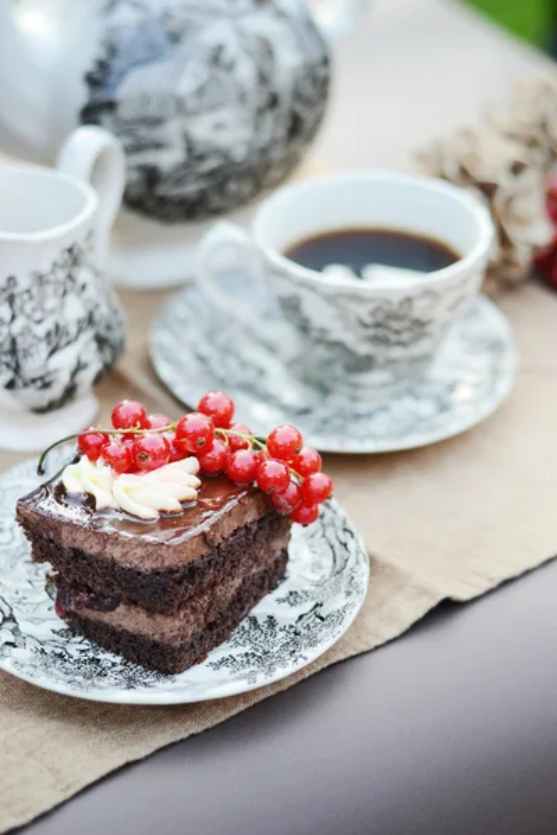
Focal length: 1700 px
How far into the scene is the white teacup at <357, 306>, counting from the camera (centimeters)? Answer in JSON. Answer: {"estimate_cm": 61}
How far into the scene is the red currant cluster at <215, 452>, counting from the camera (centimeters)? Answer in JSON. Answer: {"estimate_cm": 52}
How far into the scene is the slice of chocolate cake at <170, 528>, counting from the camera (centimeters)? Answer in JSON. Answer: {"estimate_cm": 50}
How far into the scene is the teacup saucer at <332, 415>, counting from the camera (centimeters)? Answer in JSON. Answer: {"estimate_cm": 62}
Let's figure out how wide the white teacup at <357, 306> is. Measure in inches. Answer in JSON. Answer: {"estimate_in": 4}
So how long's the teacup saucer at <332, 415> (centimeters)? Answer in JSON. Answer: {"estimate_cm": 13}
